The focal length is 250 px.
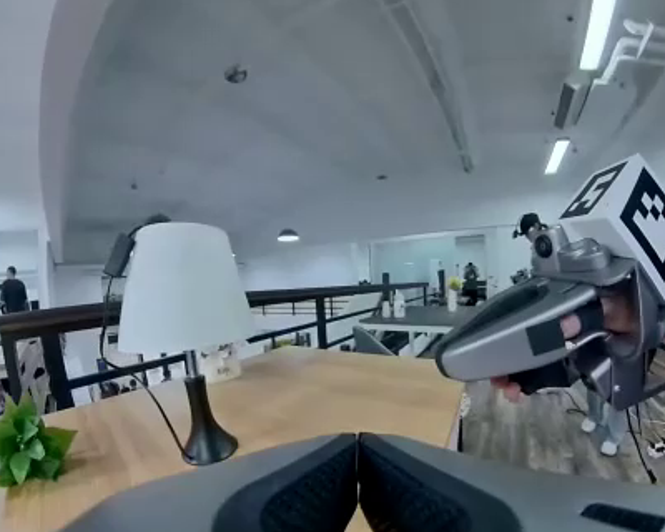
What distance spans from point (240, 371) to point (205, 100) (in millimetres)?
3900

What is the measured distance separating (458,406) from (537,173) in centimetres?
620.3

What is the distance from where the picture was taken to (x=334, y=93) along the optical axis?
333.8 cm

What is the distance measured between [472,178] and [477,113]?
6.612 ft

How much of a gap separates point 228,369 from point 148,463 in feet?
1.363

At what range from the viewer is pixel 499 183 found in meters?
4.854

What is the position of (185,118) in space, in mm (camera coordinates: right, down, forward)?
(-2215, -2281, 3423)

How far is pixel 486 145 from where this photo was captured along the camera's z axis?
4161 millimetres

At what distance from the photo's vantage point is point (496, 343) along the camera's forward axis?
12.6 centimetres

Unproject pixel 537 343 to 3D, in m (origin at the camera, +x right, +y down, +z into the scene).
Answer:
(0.119, 0.041, 0.113)

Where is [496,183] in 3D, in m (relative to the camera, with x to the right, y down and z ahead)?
(3.522, -1.946, 4.888)

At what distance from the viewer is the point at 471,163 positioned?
4.762 metres

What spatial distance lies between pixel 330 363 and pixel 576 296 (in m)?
0.839

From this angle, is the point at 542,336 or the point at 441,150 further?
the point at 441,150

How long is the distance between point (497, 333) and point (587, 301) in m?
0.059

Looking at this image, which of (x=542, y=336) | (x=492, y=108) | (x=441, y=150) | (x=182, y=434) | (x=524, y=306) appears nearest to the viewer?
(x=542, y=336)

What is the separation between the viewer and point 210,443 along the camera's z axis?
1.103ft

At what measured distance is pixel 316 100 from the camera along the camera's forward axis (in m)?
3.463

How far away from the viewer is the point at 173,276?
309mm

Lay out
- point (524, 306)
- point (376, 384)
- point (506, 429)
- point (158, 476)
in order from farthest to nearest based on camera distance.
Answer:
1. point (506, 429)
2. point (376, 384)
3. point (158, 476)
4. point (524, 306)

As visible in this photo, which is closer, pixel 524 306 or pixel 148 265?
pixel 524 306

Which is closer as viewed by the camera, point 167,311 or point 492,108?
point 167,311

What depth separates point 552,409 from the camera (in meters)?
1.380
